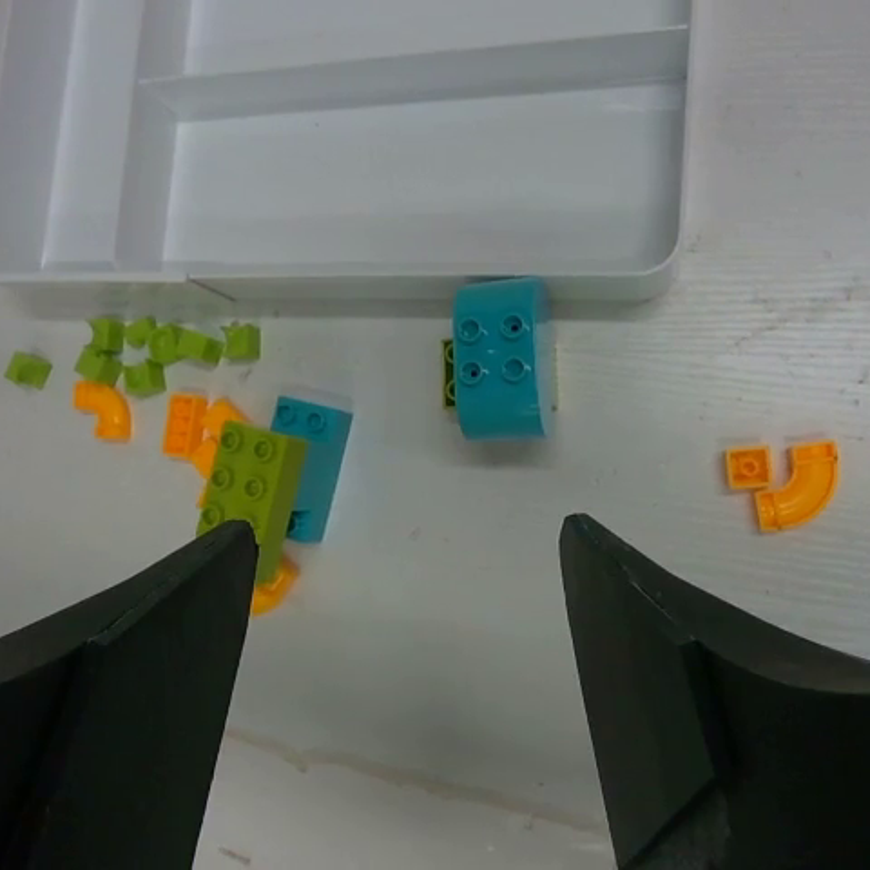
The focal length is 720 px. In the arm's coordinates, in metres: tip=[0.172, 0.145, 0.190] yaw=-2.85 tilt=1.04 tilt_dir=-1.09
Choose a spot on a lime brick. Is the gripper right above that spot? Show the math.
Lime brick: pixel (254, 477)
Going straight down, the gripper lands at: (542, 534)
Error right in the image ≈ -0.105 m
Error up in the image ≈ 0.023 m
Image right, in the arm's axes = (cos(yaw), sin(yaw)) = (cos(-2.85), sin(-2.85)) = (-0.958, -0.287)
Image up, in the arm's axes = (-sin(yaw), cos(yaw)) = (0.287, -0.958)
Move = error right · image right + error up · image up = -0.105 · (-0.958, -0.287) + 0.023 · (0.287, -0.958) = (0.107, 0.008) m
New position = tip + move = (0.172, 0.145) + (0.107, 0.008) = (0.279, 0.153) m
Distance to move = √(0.107² + 0.008²) = 0.107 m
Lined up (within 0.02 m)? 0.107 ≥ 0.02, so no
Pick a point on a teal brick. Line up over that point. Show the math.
Teal brick: pixel (501, 357)
Going straight down, the gripper lands at: (542, 534)
Error right in the image ≈ -0.004 m
Error up in the image ≈ 0.065 m
Image right, in the arm's axes = (cos(yaw), sin(yaw)) = (cos(-2.85), sin(-2.85)) = (-0.958, -0.287)
Image up, in the arm's axes = (-sin(yaw), cos(yaw)) = (0.287, -0.958)
Move = error right · image right + error up · image up = -0.004 · (-0.958, -0.287) + 0.065 · (0.287, -0.958) = (0.022, -0.061) m
New position = tip + move = (0.172, 0.145) + (0.022, -0.061) = (0.194, 0.084) m
Distance to move = √(0.022² + (-0.061)²) = 0.065 m
Already lined up (within 0.02 m)? 0.065 ≥ 0.02, so no
